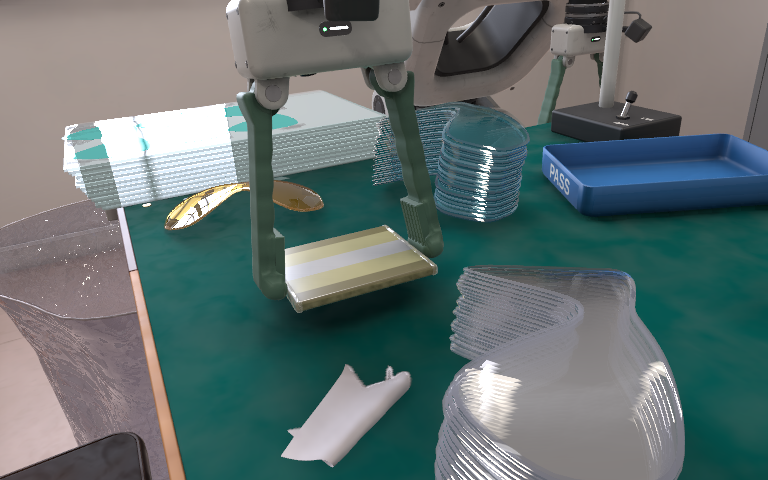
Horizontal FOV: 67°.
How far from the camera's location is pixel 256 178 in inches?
13.23

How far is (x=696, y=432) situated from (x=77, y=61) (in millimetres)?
2260

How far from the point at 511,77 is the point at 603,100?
61.5 cm

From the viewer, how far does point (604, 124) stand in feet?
2.22

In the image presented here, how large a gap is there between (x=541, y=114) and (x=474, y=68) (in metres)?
0.41

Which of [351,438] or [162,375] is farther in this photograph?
[162,375]

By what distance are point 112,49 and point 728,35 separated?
258.6cm

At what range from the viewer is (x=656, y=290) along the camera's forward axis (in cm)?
39.4

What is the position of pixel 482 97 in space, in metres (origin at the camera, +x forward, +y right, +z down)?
(1.460, 0.249, -0.360)

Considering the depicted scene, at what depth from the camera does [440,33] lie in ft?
3.53

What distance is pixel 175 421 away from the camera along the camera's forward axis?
0.30 meters

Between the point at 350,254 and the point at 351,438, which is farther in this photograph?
the point at 350,254

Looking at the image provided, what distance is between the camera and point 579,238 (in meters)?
0.47

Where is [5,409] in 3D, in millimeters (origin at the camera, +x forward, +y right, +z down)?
(1463, -957, 429)

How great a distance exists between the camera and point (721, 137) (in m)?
0.61

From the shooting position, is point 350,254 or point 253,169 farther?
point 350,254

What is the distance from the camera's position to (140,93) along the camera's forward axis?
85.01 inches

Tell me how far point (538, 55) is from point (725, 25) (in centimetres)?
186.8

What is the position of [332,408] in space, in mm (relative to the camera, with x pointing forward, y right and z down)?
(303, -27, 88)

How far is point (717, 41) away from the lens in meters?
2.65

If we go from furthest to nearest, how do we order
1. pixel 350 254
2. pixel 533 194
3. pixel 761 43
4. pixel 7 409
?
pixel 761 43, pixel 7 409, pixel 533 194, pixel 350 254

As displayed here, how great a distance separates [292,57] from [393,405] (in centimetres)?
19.4

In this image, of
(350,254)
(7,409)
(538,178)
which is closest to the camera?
(350,254)
